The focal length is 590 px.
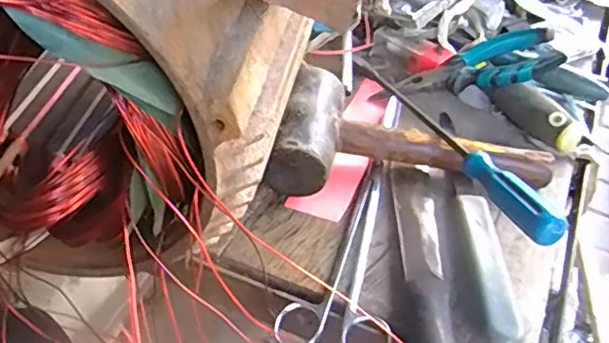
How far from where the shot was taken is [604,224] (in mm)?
1578

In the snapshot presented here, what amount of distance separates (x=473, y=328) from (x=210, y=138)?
0.689ft

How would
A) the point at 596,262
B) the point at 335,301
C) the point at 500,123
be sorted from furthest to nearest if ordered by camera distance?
1. the point at 596,262
2. the point at 500,123
3. the point at 335,301

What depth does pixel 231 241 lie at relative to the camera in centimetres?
41.2

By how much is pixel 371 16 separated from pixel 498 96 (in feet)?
0.500

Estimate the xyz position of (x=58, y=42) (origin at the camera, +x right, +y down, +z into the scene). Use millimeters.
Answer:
(-101, -53, 242)

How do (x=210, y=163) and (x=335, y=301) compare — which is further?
(x=335, y=301)

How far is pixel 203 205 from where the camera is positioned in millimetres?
294

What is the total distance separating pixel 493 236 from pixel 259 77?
21.6cm

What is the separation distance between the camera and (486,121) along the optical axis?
51.2cm

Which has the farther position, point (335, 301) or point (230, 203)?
point (335, 301)

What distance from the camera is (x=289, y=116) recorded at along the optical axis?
0.423m

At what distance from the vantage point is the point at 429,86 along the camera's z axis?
1.678 ft

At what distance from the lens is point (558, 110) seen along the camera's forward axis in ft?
1.532

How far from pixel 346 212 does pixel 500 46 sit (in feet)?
0.736

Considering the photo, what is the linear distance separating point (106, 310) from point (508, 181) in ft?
2.394

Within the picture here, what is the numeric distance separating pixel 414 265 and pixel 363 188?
8.3cm

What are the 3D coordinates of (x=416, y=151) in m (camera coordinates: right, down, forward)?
(0.084, -0.015, 0.442)

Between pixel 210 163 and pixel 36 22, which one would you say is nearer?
pixel 36 22

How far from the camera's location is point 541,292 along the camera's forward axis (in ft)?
1.268

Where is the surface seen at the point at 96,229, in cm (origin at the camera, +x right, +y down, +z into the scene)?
(-11.7, 3.3, 33.5)

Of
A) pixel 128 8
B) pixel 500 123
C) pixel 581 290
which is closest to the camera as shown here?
pixel 128 8

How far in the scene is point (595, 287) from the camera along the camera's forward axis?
1445 mm
